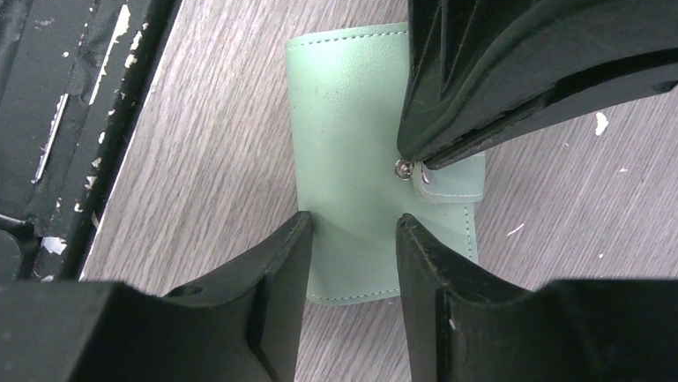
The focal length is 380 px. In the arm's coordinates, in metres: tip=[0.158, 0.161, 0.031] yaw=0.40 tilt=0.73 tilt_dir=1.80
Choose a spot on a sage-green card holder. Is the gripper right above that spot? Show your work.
Sage-green card holder: pixel (346, 64)
Spot straight below the gripper: (351, 221)
Offset right in the picture ≈ -0.002 m
Offset up in the picture ≈ 0.059 m
Picture right, in the arm's axes = (cos(yaw), sin(yaw)) = (cos(0.40), sin(0.40)) = (0.921, 0.389)
Picture up, in the arm's axes = (-sin(yaw), cos(yaw)) = (-0.389, 0.921)
Move = offset right × picture right + offset up × picture up = -0.002 × (0.921, 0.389) + 0.059 × (-0.389, 0.921) = (-0.025, 0.054) m
Goal = tip + move = (0.158, 0.161) + (-0.025, 0.054) = (0.133, 0.215) m
Length of the move = √((-0.025)² + 0.054²) = 0.060 m
Lined up (within 0.02 m)? 0.060 ≥ 0.02, so no
